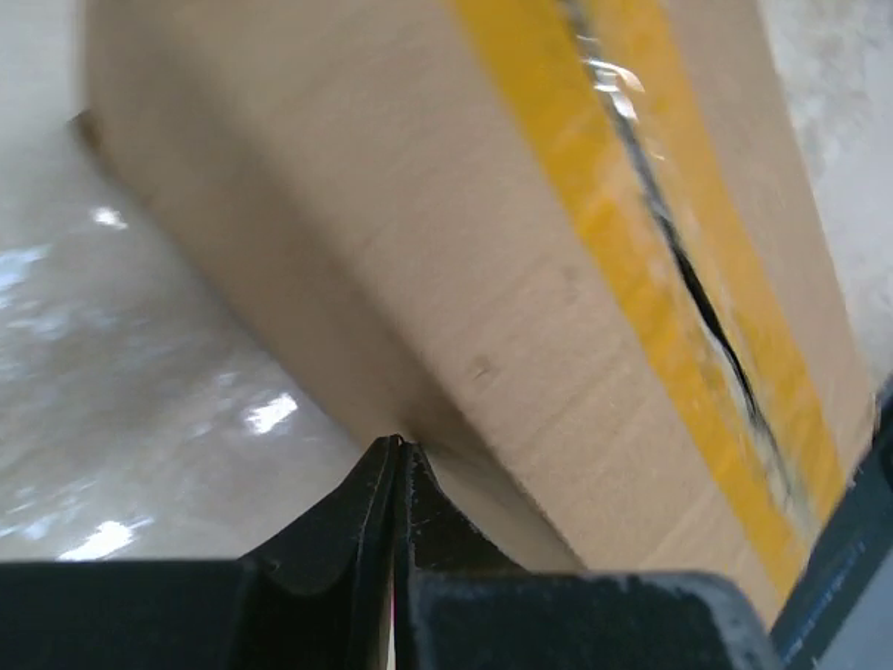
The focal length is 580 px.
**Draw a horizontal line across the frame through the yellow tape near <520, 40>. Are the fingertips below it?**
yes

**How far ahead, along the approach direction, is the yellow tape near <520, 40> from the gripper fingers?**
1.7 cm

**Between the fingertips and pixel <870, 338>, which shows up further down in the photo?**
the fingertips

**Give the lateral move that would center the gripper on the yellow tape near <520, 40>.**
right 2.3 cm

